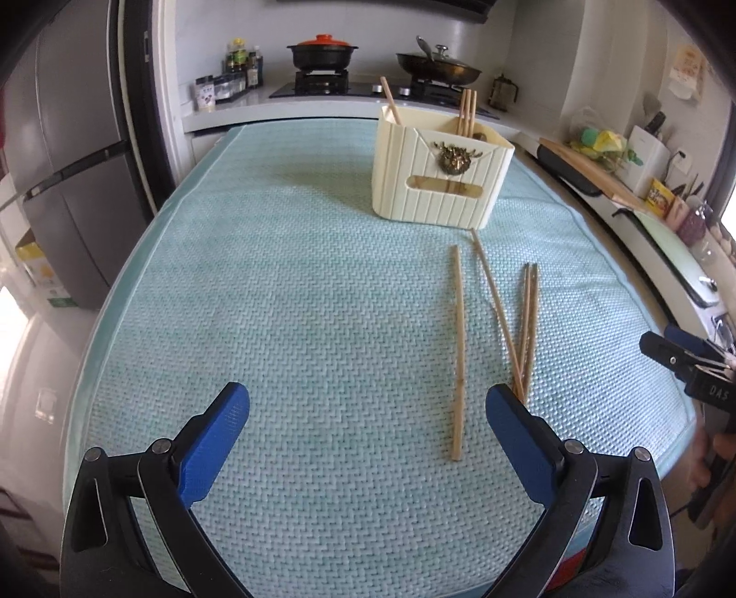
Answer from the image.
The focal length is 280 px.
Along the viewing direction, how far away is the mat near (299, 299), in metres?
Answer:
roughly 0.257 m
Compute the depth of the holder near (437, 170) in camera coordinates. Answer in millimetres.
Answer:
roughly 291 mm
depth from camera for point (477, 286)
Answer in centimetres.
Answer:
roughly 28.8 cm
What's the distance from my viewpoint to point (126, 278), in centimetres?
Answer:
roughly 25.3 cm
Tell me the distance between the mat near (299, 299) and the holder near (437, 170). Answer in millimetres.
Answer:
roughly 208 mm
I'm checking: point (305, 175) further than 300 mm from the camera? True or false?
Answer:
true
